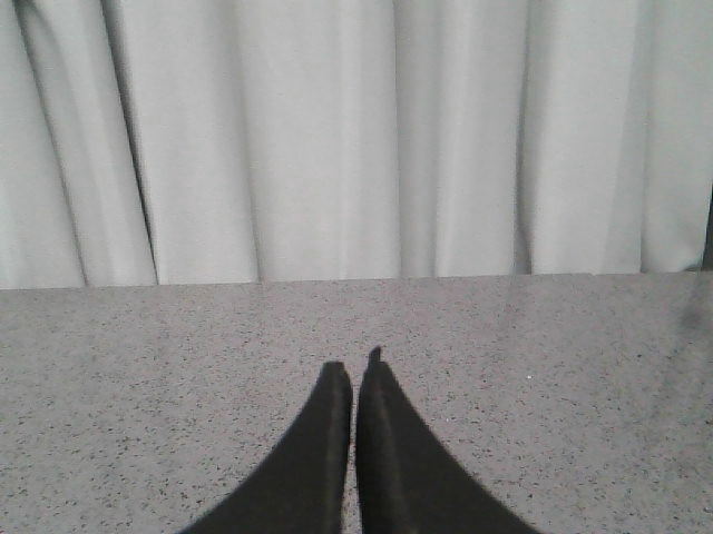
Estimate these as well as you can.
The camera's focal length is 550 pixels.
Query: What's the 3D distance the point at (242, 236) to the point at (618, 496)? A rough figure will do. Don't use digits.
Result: sixteen inches
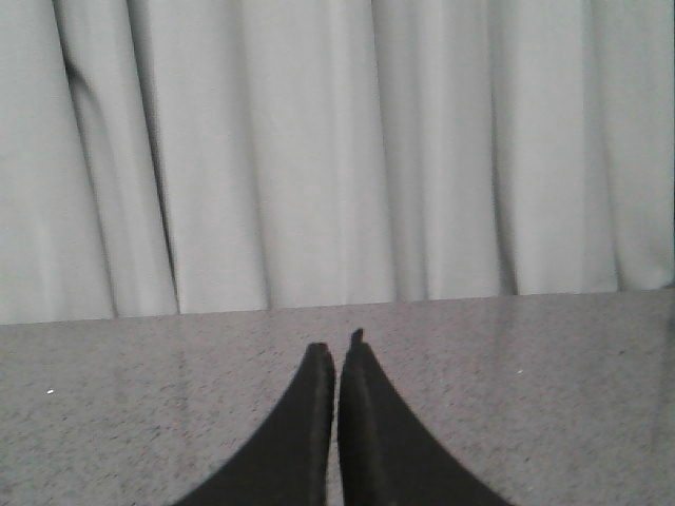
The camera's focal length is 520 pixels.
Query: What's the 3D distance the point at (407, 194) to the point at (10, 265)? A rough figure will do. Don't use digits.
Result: eighteen inches
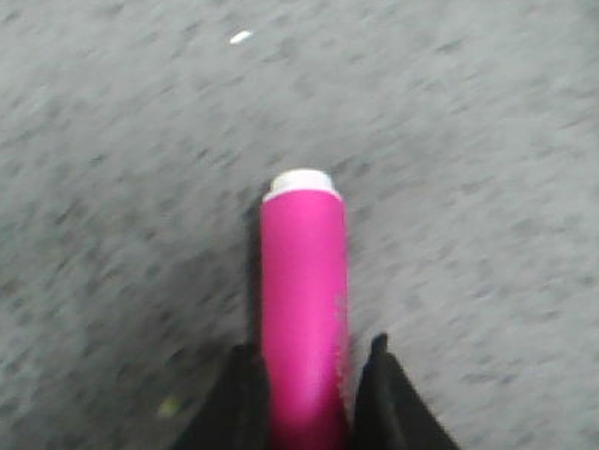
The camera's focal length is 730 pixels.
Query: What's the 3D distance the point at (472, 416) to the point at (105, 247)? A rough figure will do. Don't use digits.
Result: three inches
